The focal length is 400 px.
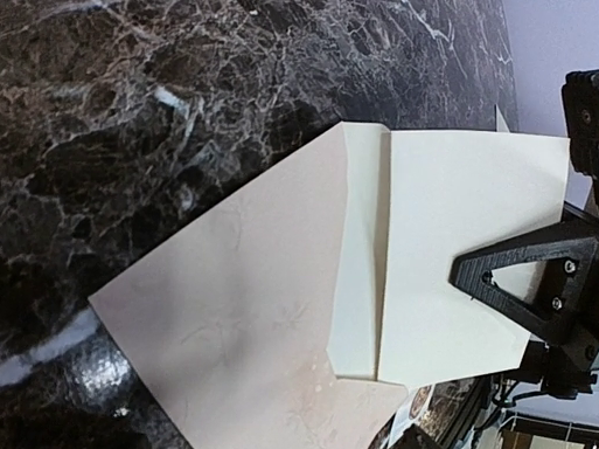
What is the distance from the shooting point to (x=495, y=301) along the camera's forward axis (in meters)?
0.18

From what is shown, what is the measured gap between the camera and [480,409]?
1.469 feet

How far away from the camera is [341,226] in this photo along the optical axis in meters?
0.16

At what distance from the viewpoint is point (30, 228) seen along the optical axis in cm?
6.9

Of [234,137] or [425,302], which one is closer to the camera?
[234,137]

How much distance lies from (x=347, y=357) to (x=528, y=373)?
45.3cm

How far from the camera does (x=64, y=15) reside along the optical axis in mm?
70

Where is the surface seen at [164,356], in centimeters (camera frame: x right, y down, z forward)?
(-3.4, 3.4, 9.5)

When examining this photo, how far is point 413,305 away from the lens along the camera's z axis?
190 millimetres

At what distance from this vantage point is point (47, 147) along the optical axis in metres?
0.07

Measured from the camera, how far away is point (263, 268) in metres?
0.12

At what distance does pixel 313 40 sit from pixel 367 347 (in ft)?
0.44

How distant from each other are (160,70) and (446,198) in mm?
133

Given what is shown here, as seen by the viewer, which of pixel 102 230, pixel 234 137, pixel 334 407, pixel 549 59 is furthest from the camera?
pixel 549 59

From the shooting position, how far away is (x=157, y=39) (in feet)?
0.29

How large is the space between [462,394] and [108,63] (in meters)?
0.40

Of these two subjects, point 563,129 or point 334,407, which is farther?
point 563,129

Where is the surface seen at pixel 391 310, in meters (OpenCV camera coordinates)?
(0.045, 0.041, 0.187)

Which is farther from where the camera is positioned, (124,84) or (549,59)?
(549,59)

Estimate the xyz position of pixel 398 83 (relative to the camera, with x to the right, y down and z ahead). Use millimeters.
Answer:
(53, -74, 199)

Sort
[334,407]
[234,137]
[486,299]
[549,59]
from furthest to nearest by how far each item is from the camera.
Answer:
[549,59], [486,299], [334,407], [234,137]

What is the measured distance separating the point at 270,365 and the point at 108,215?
74mm

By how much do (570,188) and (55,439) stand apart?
755mm
